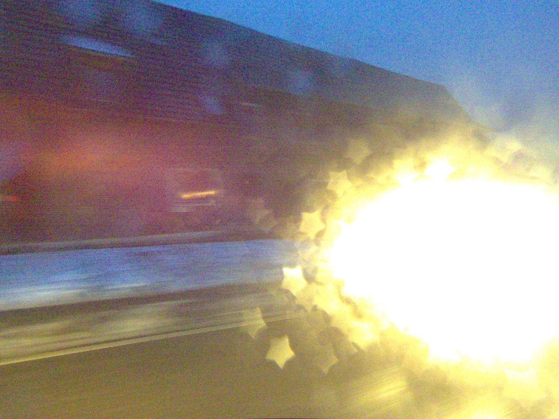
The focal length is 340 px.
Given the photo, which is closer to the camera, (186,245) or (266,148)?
(186,245)

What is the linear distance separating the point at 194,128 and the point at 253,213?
3.92 meters

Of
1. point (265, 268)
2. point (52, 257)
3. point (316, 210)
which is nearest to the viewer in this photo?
point (265, 268)

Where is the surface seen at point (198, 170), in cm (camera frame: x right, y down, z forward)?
(-295, -137, 1268)

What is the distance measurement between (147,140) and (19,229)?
14.4 ft

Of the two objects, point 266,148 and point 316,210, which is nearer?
point 266,148

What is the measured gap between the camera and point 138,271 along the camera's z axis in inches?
286

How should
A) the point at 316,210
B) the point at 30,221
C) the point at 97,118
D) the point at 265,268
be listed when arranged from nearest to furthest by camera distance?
the point at 265,268, the point at 30,221, the point at 97,118, the point at 316,210

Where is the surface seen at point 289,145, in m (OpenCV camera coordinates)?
(0.42, -2.64, 14.73)

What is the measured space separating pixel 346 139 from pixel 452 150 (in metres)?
9.30

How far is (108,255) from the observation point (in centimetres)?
904

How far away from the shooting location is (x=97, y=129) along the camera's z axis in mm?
10836

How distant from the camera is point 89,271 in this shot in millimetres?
7307

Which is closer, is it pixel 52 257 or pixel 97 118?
pixel 52 257

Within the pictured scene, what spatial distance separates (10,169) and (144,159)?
3.52 meters

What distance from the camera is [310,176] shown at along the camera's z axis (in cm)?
1546

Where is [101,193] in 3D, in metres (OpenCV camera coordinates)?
(-5.58, -0.48, 10.97)

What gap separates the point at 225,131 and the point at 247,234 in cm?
390

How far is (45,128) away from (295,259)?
803cm

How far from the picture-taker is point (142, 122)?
1145 centimetres

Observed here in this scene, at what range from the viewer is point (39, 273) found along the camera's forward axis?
6.89 m

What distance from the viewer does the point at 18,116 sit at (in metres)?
9.78

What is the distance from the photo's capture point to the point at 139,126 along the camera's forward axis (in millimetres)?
11485
